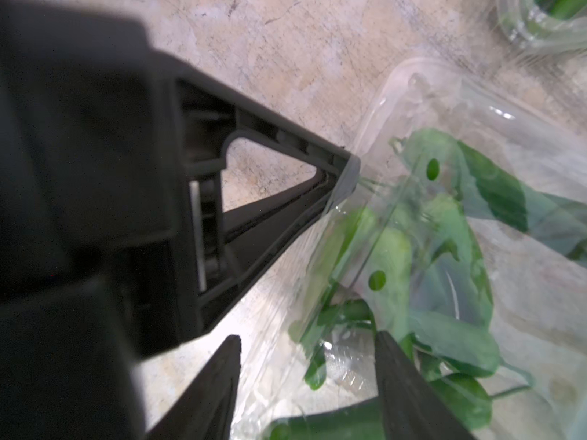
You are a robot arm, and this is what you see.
What's the additional depth of pixel (436, 31) compared with pixel (371, 318)? 3.7 cm
Looking at this photo, what's the depth of pixel (478, 114)? 15.5 cm
how far away is pixel (528, 128) from the camera in this shot 15.3 cm
What distance separates pixel (478, 114) from pixel (371, 318)? 14.4 cm
Pixel (252, 75) is how far from the camera? 16.3 cm
What's the camera depth reading for pixel (507, 36)? 15.3 cm
